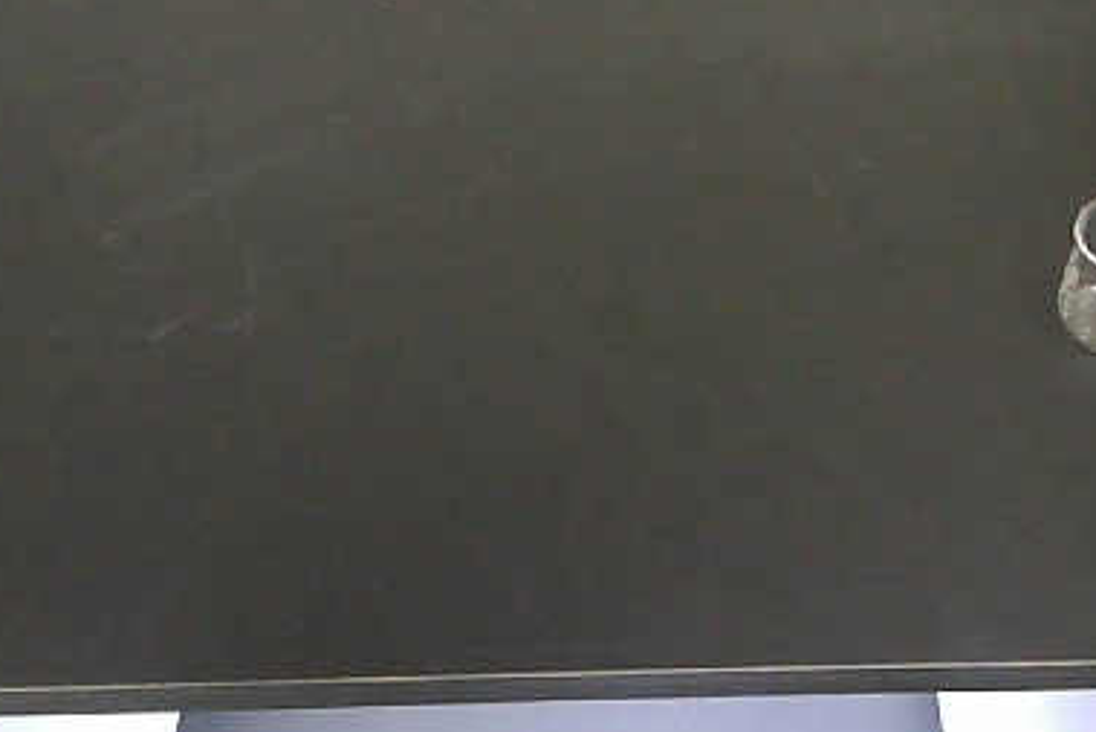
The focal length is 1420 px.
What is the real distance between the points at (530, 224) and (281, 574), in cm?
20.8
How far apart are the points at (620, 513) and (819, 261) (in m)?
0.164
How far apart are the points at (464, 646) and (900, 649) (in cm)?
17.0
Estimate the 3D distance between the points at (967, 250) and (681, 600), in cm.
22.5
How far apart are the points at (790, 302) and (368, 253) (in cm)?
20.3
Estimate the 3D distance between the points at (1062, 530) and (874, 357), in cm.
11.3
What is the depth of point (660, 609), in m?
0.563
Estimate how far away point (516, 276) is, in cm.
67.5
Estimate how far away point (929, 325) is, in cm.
65.5
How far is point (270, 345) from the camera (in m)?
0.648
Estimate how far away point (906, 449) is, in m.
0.613
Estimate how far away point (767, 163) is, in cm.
72.6
